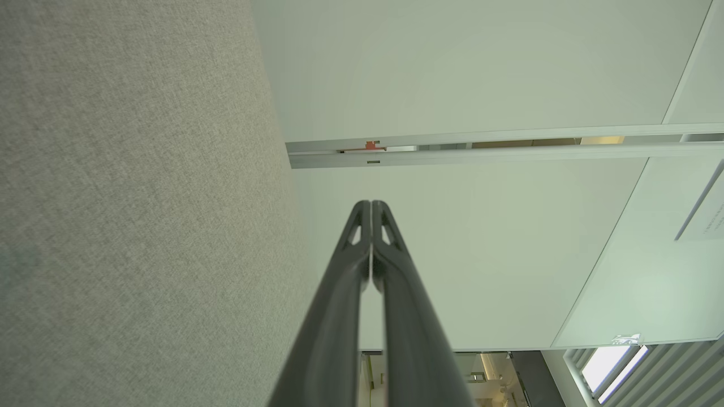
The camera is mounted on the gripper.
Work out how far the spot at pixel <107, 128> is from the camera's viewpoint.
14.2 cm

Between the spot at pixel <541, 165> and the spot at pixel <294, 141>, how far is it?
67.5 cm

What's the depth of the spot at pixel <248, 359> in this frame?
27.2 cm

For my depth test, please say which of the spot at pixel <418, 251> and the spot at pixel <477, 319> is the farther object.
The spot at pixel <477, 319>

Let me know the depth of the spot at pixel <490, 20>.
58.3 cm

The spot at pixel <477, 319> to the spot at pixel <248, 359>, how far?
101.9 cm

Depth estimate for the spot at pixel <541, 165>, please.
74.4 cm

